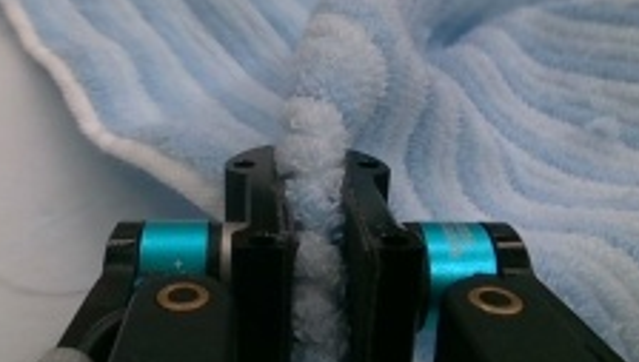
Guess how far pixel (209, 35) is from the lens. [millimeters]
193 millimeters
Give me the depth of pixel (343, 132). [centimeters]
12.0 centimeters
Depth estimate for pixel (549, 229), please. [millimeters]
146 millimeters
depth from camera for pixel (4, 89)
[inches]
6.7 inches
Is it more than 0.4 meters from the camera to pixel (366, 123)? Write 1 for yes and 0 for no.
0
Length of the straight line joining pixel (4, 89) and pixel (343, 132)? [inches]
4.4 inches
